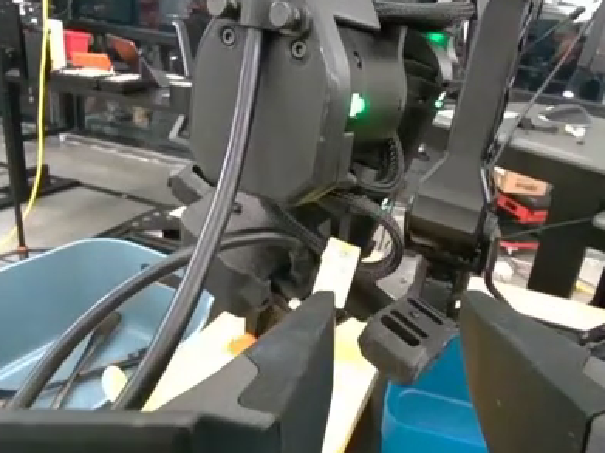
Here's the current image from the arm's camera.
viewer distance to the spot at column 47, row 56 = 2.04 m.
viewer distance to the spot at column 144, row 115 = 3.68 m.
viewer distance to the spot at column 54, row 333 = 0.43 m.
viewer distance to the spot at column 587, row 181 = 0.73 m.
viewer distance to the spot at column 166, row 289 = 0.44 m.
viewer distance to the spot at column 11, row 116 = 2.51 m.
